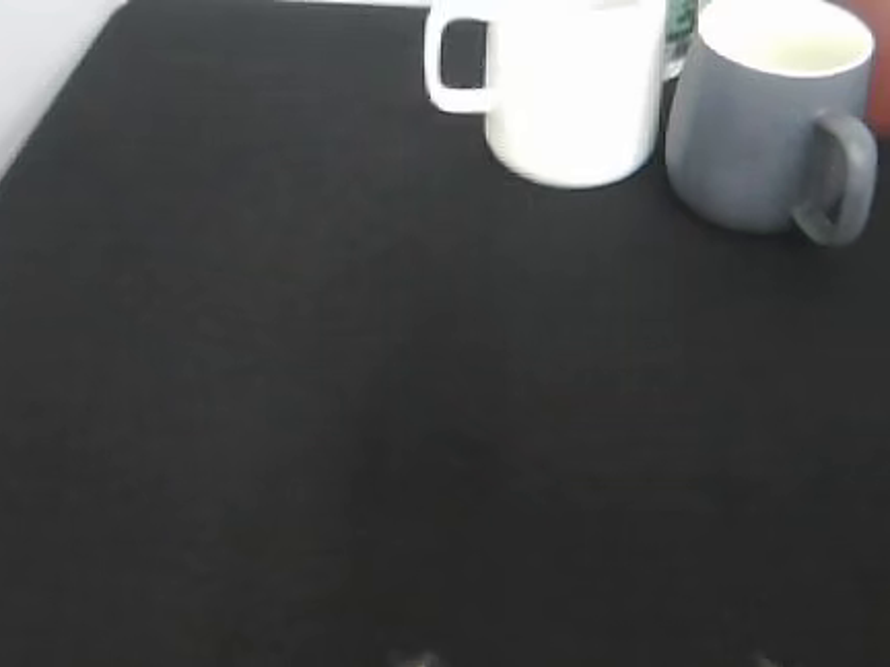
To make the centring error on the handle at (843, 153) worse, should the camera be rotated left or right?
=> left
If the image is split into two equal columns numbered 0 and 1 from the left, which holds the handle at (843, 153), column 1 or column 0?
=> column 1
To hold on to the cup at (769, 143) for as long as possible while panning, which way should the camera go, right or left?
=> right
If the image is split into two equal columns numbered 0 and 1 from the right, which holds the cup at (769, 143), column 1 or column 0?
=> column 0
